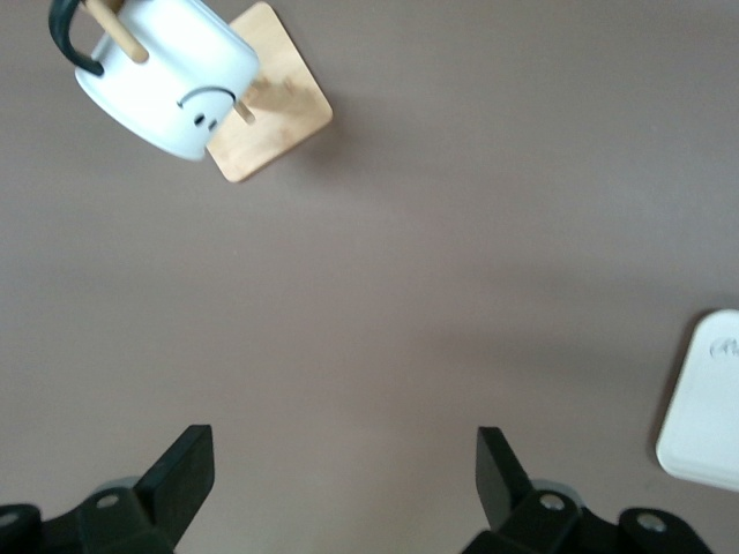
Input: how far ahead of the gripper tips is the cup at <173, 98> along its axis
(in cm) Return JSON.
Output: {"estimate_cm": 14.2}
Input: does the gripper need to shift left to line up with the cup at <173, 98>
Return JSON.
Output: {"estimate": true}
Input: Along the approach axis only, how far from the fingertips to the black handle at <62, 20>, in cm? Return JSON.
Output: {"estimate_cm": 10.6}
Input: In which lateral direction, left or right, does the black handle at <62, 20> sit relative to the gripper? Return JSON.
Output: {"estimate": "left"}
